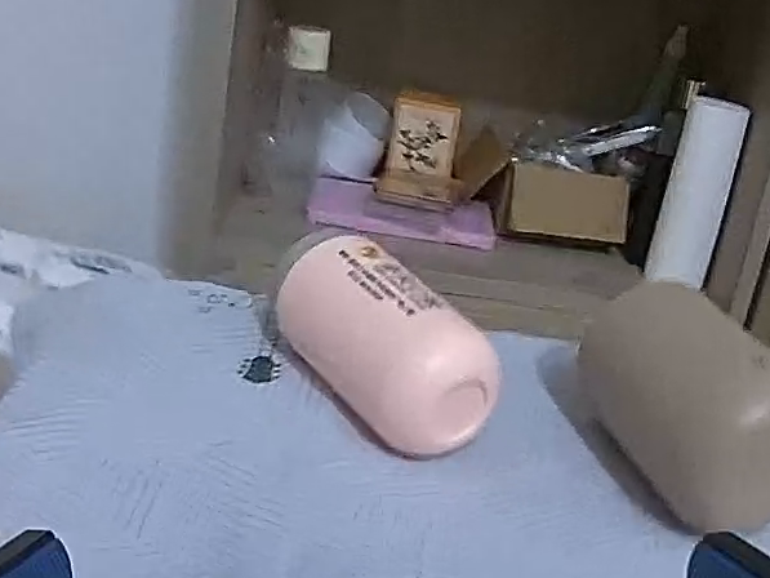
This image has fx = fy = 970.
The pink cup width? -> ~5.9 cm
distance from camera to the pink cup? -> ~39.7 cm
